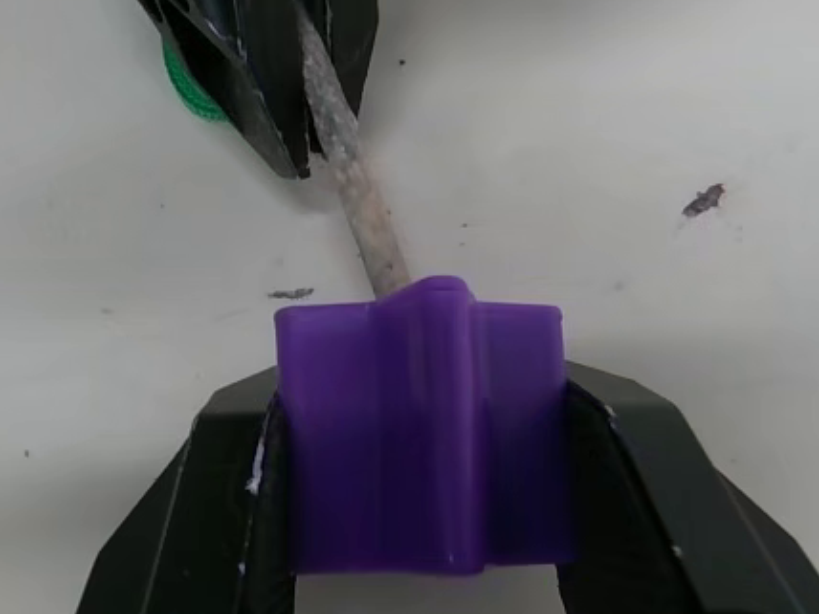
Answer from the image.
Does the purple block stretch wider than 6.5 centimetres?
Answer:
No
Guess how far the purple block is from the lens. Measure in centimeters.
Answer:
7.5 centimetres
